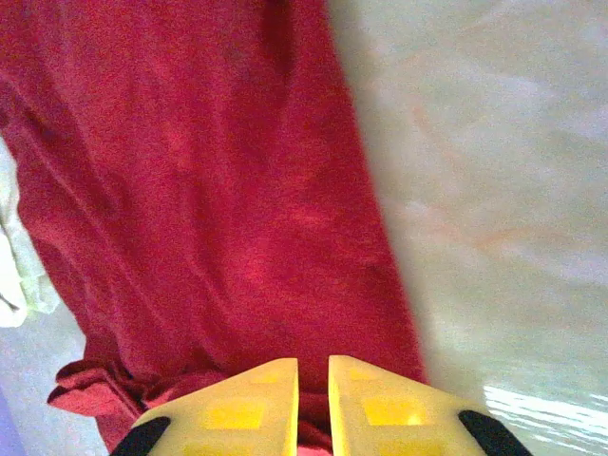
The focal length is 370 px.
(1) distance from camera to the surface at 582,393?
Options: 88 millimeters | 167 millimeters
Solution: 88 millimeters
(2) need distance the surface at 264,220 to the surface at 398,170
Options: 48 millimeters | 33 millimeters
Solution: 48 millimeters
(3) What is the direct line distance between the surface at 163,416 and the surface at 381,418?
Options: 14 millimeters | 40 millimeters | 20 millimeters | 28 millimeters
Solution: 40 millimeters
